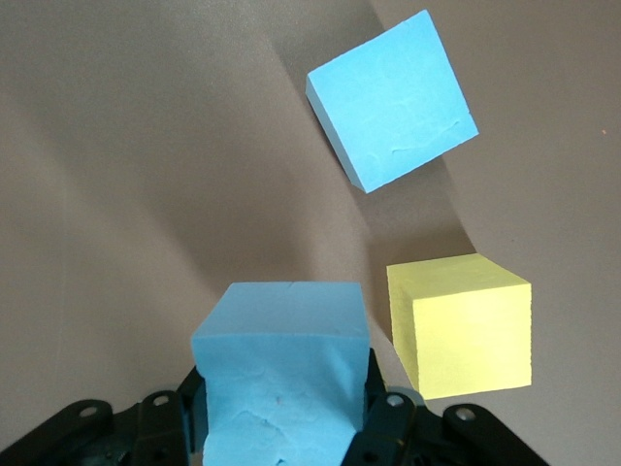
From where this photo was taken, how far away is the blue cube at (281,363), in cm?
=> Approximately 12.7 cm
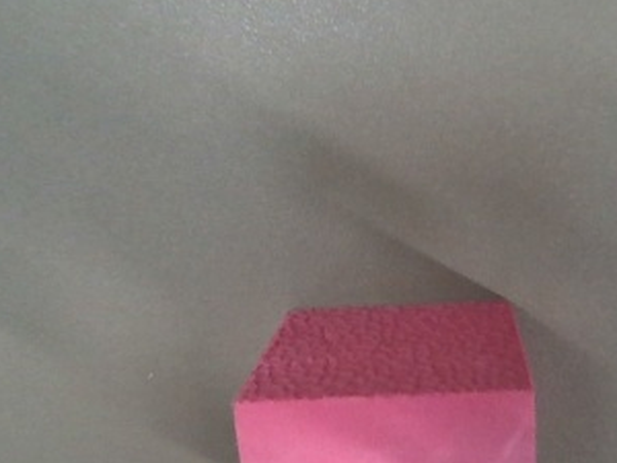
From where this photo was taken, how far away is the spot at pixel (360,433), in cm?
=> Approximately 15.6 cm
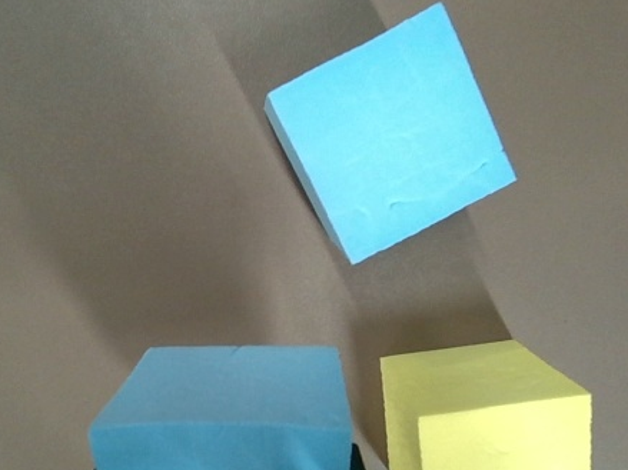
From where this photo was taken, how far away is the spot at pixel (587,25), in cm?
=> Approximately 24.1 cm
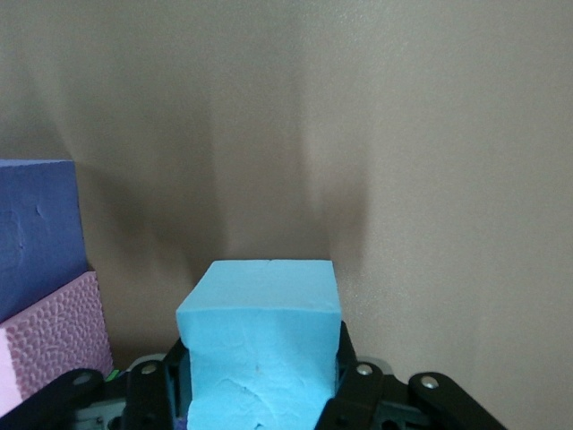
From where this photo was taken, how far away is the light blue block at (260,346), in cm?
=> Approximately 12.8 cm
